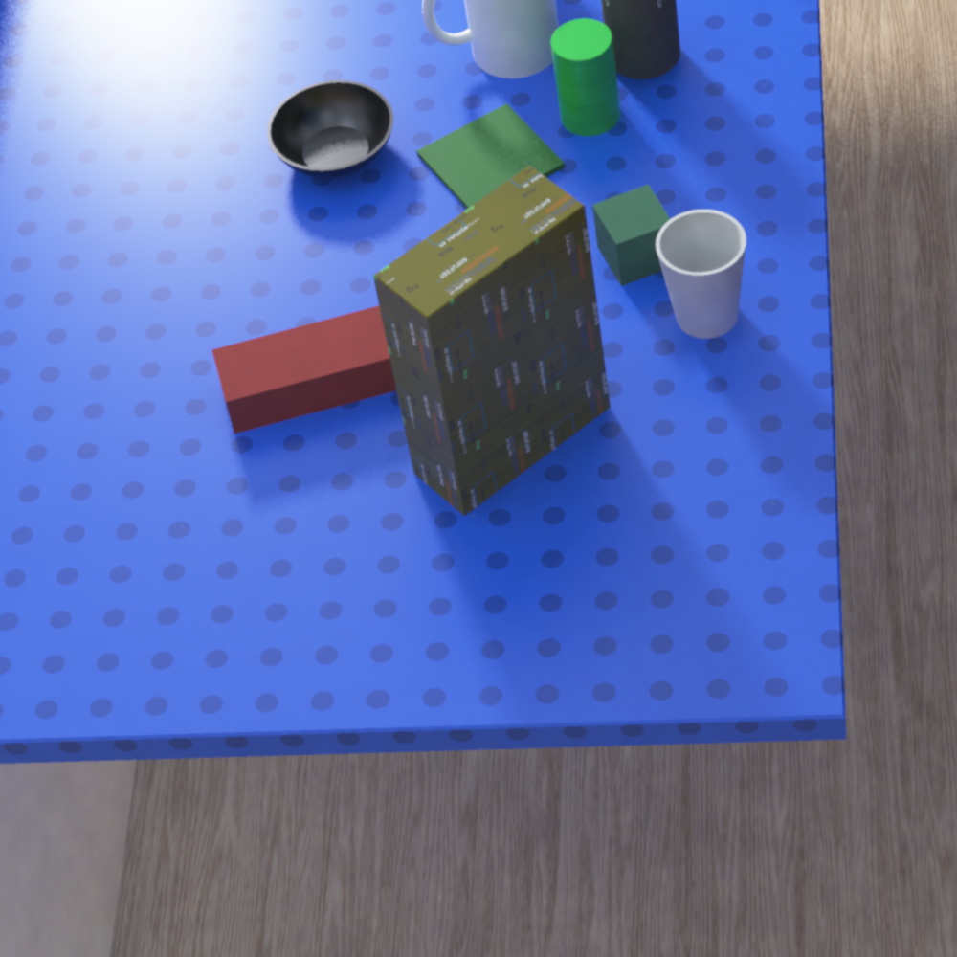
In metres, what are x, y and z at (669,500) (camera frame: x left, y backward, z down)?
(-0.141, -2.308, 0.017)

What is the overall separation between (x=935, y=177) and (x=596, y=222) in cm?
119.8

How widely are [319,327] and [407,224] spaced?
0.157m

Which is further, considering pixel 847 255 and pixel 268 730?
pixel 847 255

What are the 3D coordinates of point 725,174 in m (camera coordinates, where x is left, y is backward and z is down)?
(-0.198, -2.513, -0.244)

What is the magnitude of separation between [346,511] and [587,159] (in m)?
0.396

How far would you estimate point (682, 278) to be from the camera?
92.32 inches

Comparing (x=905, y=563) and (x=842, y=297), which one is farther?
(x=842, y=297)

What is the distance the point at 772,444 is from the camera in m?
2.330

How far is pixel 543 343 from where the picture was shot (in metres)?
2.263

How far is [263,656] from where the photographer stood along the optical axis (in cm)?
226.0

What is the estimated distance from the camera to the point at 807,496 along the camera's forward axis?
229.6cm

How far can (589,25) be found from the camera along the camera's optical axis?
251.7cm

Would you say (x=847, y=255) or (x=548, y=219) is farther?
(x=847, y=255)

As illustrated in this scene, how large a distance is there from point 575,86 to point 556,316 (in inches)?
12.92

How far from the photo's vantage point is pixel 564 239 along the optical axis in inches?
86.96

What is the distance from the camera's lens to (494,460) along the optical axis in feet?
7.563
